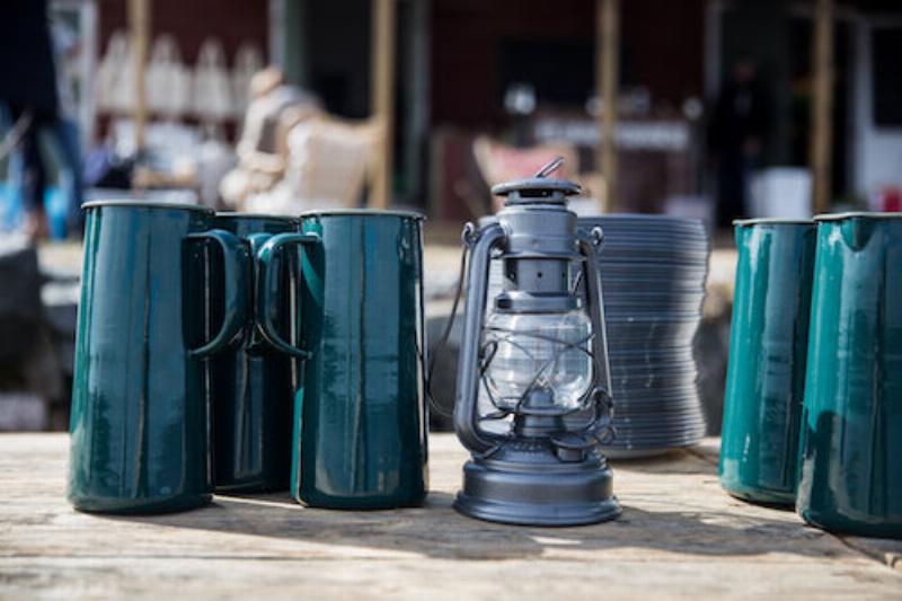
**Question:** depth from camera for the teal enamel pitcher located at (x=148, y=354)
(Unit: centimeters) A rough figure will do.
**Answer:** 116 cm from the camera.

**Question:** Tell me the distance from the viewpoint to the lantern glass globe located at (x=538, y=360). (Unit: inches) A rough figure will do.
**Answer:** Looks like 47 in.

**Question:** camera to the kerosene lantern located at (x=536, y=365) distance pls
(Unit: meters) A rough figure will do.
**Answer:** Around 1.20 m.

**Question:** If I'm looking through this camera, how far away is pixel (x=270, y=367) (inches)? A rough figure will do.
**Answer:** Its depth is about 50 in.

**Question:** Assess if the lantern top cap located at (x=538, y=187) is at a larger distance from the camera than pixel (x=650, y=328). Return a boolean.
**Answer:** False

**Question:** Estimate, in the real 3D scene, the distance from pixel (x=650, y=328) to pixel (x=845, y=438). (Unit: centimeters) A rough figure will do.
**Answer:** That's roughly 36 cm.

